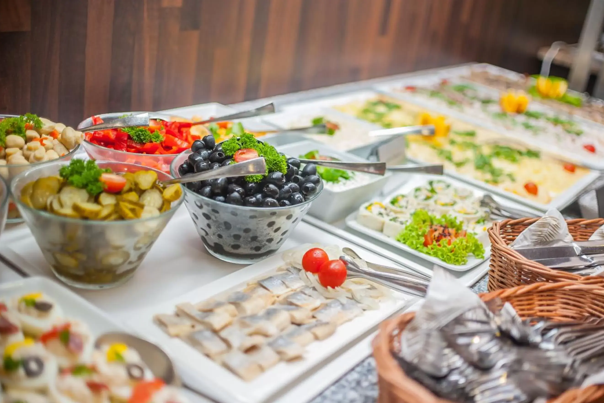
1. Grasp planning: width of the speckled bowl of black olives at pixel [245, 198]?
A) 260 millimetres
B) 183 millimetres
B
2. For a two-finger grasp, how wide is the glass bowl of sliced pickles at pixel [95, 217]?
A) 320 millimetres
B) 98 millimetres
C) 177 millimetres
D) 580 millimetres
C
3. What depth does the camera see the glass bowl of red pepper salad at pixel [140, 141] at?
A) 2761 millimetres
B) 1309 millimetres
B
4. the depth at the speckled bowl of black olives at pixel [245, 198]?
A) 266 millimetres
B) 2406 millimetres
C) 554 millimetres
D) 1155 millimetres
D
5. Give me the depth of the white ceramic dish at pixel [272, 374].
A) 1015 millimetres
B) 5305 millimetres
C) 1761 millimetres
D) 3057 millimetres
A
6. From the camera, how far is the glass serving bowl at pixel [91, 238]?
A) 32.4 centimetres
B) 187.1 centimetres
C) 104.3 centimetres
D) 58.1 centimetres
C
